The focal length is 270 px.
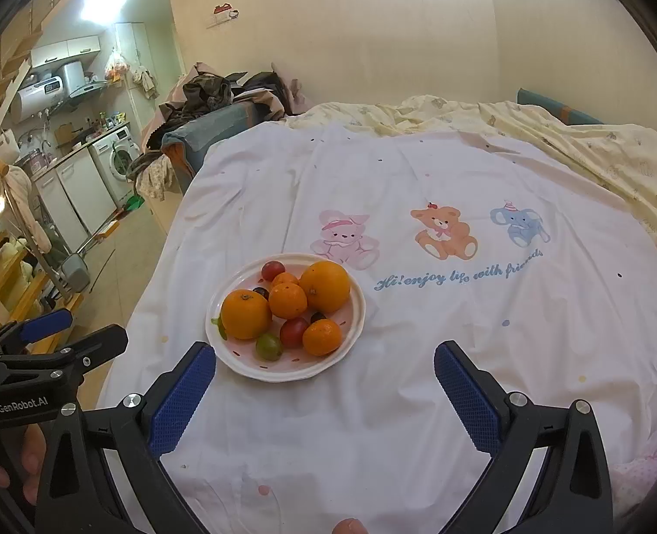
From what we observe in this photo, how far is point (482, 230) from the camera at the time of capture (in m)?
0.393

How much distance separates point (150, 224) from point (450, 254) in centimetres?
205.9

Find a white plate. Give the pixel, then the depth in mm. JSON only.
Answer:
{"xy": [357, 322], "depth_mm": 301}

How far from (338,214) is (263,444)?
15.30 inches

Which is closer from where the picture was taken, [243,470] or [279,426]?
[243,470]

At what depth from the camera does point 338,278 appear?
31.4cm

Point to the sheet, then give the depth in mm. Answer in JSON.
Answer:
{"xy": [487, 326], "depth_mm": 273}

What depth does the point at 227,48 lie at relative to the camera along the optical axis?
120.1cm

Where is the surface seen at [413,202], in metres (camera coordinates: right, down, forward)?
(0.159, -0.120, 0.474)

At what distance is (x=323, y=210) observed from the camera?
498 millimetres

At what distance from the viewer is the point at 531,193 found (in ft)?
1.508

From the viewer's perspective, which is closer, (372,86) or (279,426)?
(279,426)

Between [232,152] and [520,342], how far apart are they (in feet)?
2.315

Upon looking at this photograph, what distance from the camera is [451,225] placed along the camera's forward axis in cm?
41.5

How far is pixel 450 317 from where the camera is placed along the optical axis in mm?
291

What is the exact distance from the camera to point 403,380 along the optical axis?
0.798 feet

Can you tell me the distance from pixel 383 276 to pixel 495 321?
163mm

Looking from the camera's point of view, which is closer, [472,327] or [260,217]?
[472,327]

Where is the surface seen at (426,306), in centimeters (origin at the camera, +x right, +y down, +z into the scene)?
(11.9, 4.7, 30.8)
